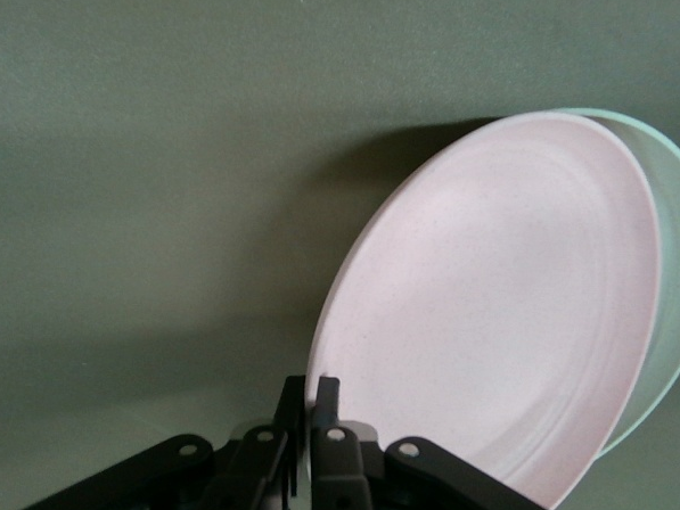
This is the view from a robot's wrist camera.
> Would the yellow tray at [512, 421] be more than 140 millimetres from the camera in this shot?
no yellow tray visible
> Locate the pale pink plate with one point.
[506, 296]
